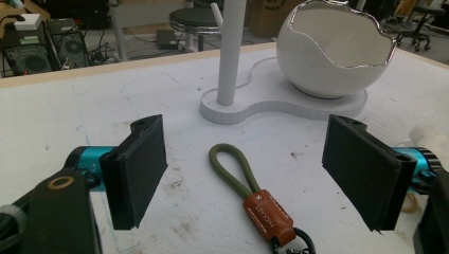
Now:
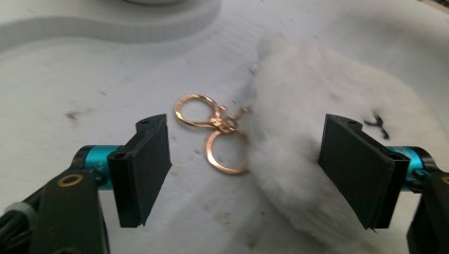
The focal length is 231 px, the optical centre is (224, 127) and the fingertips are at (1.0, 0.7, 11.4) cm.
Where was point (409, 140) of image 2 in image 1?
out of view
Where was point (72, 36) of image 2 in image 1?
[279, 111]
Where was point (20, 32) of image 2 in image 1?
[259, 107]
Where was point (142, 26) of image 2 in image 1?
[321, 111]
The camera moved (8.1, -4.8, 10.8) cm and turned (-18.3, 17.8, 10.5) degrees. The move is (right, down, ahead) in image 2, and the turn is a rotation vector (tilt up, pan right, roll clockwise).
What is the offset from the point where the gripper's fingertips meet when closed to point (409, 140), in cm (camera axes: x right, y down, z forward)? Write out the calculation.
Same point in image 1: out of view, so can't triangulate
Depth by eye: about 15.0 cm
Right of the camera = (x - centre x) * depth / focal length = (409 - 224) * 15.0 / 231 = 12.0 cm
Down from the camera = (y - centre y) * depth / focal length = (140 - 127) * 15.0 / 231 = 0.8 cm
From the fingertips = (right, down, depth) - fingertips = (12.0, 0.8, 15.0) - (1.0, 0.7, 11.4) = (11.0, 0.1, 3.6) cm
Is that point where the fingertips would close? no
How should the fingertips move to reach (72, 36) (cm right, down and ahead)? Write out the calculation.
Same point in image 1: (279, 111)
Lens distortion: small
With the camera's turn undone = (279, 111) rotated by (18.3, -17.8, -10.5) degrees = (196, 30)
Parallax in x = 196 - 72 = 124 px
Pixels from centre = 196 - 224 = -28 px
Depth = (focal length * move right - pixels from centre * move ahead) / parallax = (231 * 8.1 - (-28) * 10.8) / 124 = (1871.1 - (-302.4)) / 124 = 2173.5 / 124 = 17.5 cm
Right of the camera: about -11.7 cm
Down from the camera: about -7.0 cm
From the fingertips = (right, down, depth) - fingertips = (-11.7, -7.0, 17.5) - (1.0, 0.7, 11.4) = (-12.7, -7.7, 6.1) cm
Is that point where the fingertips would close? no
